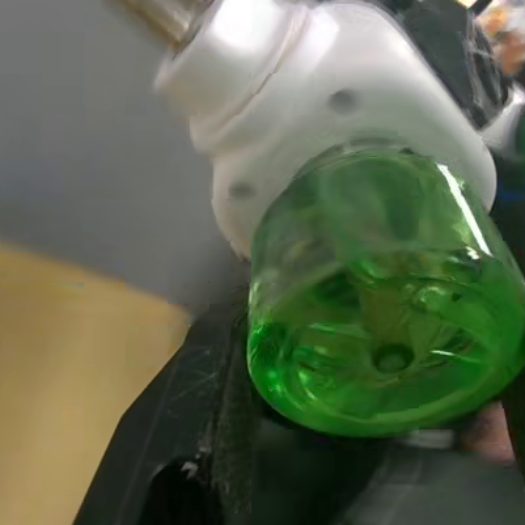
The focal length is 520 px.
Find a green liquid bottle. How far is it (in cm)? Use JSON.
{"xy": [392, 301], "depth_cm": 7.1}
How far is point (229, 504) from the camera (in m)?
0.06
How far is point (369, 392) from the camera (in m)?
0.08
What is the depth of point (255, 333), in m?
0.07
